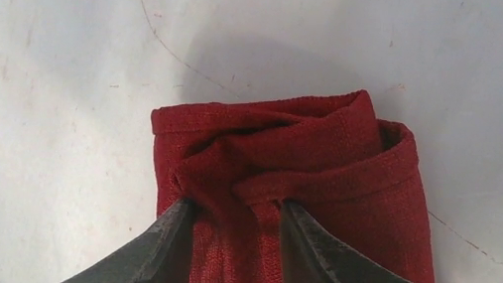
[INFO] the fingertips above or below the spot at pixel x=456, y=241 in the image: Above.
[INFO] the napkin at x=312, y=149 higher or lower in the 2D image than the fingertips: Higher.
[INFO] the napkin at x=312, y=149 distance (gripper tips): 0.037 m.
